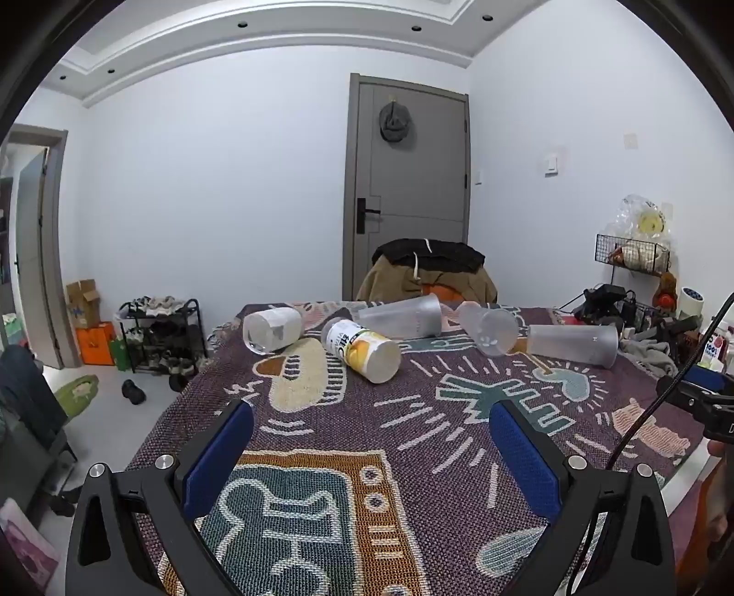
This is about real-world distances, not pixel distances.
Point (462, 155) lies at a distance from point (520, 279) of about 40.7 in.
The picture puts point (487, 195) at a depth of 62.2 in.
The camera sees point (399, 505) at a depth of 7.6 in.
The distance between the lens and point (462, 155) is 67.2 in.
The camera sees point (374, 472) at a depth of 8.9 in.
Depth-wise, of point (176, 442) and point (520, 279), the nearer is point (176, 442).
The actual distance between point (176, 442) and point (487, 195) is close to 74.8 in.
